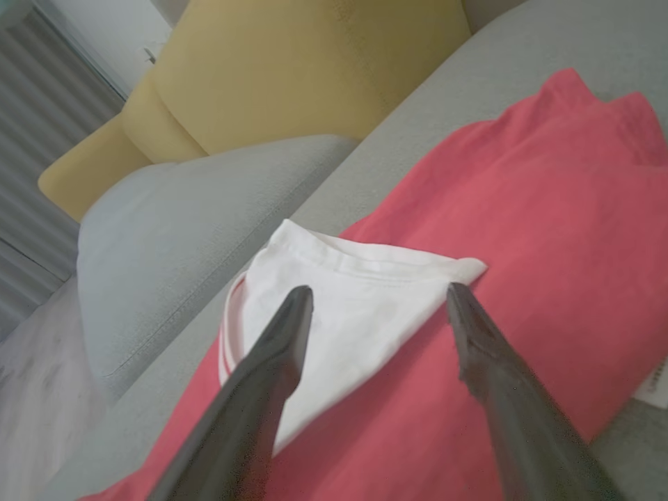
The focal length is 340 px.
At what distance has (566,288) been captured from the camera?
11.4 centimetres

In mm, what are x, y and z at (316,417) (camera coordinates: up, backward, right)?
(-72, -150, -7)

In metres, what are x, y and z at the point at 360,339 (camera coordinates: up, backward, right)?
(-0.039, -0.153, 0.012)

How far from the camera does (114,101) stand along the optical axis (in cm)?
285.9

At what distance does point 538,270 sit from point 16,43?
3.629m

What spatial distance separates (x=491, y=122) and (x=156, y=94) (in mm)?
1509

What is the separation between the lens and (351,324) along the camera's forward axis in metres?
0.161

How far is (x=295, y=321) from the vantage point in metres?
0.089

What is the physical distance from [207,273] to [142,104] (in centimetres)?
146.7

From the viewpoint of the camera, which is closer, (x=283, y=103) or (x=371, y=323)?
(x=371, y=323)

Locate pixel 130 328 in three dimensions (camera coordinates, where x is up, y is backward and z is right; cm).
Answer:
(-10.2, -47.9, -26.5)

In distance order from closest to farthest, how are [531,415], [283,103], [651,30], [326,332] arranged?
[531,415], [326,332], [651,30], [283,103]

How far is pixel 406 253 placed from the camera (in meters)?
0.172

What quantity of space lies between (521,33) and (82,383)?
1.681 meters

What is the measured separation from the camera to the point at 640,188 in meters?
0.118

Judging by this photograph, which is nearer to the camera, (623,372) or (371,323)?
(623,372)

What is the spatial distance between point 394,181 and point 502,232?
0.479ft

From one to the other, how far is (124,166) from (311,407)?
8.170 ft

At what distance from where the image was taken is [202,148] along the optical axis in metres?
1.457

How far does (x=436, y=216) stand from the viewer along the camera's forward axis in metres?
0.201

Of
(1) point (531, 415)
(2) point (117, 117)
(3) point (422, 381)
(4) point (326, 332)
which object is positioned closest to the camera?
(1) point (531, 415)

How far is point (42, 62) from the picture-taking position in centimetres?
258.5

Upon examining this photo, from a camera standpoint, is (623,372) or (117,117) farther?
(117,117)
